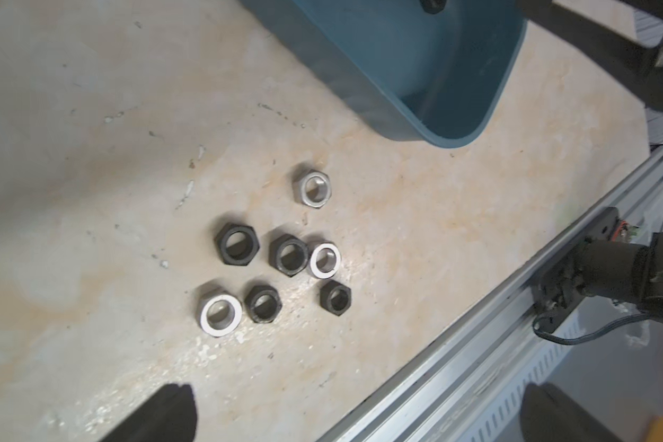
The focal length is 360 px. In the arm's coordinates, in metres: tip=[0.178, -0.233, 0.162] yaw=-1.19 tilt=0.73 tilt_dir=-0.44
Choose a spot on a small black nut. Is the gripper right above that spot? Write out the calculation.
Small black nut: at (288, 258)
Where the gripper would land: (216, 280)
Offset right in the picture ~ 0.046 m
Offset up in the picture ~ 0.010 m
Picture right, in the arm's axes = (cos(yaw), sin(yaw)) = (cos(-1.19), sin(-1.19)) = (0.372, -0.928)
Picture up, in the arm's axes = (-sin(yaw), cos(yaw)) = (0.928, 0.372)
Move = offset right * picture right + offset up * picture up = 0.046 * (0.372, -0.928) + 0.010 * (0.928, 0.372) = (0.026, -0.039) m
Target = tip + move = (0.178, -0.233) + (0.026, -0.039) = (0.204, -0.272) m
Length of the move = sqrt(0.026**2 + (-0.039)**2) = 0.047 m
Lined up (within 0.02 m)? 0.047 >= 0.02, so no
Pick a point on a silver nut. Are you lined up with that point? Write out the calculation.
Silver nut: at (312, 187)
Where the gripper would land: (216, 280)
Offset right in the picture ~ 0.065 m
Offset up in the picture ~ 0.054 m
Picture right, in the arm's axes = (cos(yaw), sin(yaw)) = (cos(-1.19), sin(-1.19)) = (0.372, -0.928)
Picture up, in the arm's axes = (-sin(yaw), cos(yaw)) = (0.928, 0.372)
Move = offset right * picture right + offset up * picture up = 0.065 * (0.372, -0.928) + 0.054 * (0.928, 0.372) = (0.074, -0.040) m
Target = tip + move = (0.178, -0.233) + (0.074, -0.040) = (0.252, -0.273) m
Length of the move = sqrt(0.074**2 + (-0.040)**2) = 0.084 m
Lined up (within 0.02 m)? 0.084 >= 0.02, so no
